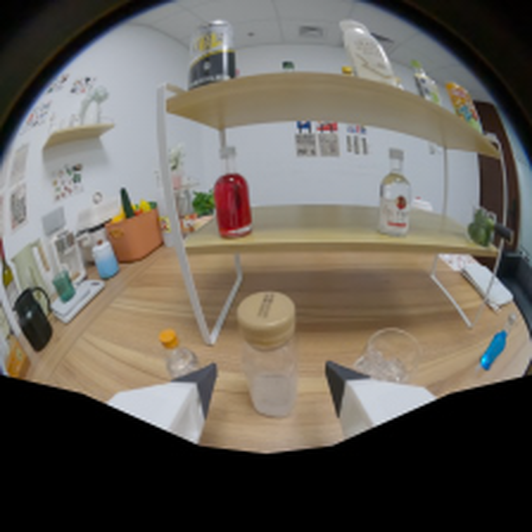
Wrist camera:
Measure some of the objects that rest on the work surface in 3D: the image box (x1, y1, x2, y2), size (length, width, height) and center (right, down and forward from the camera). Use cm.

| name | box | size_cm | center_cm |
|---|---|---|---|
| clear jar with tan lid | [238, 292, 297, 418] | [4.0, 3.7, 14.4] | [0.6, 9.5, 16.2] |

